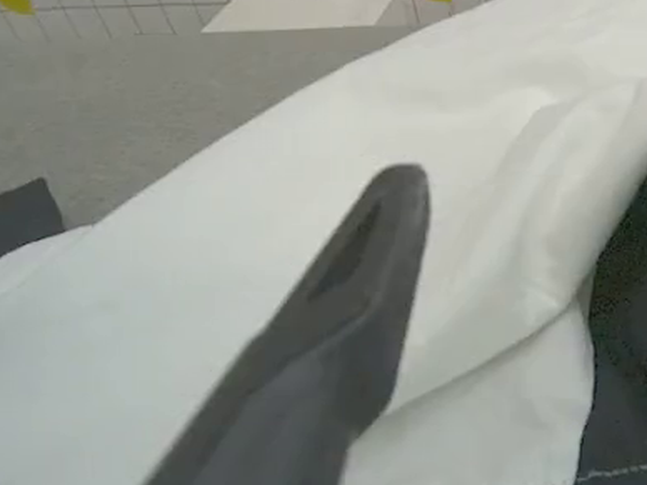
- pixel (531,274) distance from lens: 22 cm
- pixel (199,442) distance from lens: 8 cm
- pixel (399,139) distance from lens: 29 cm
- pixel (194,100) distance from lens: 42 cm
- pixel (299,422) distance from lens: 8 cm
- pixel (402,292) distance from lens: 10 cm
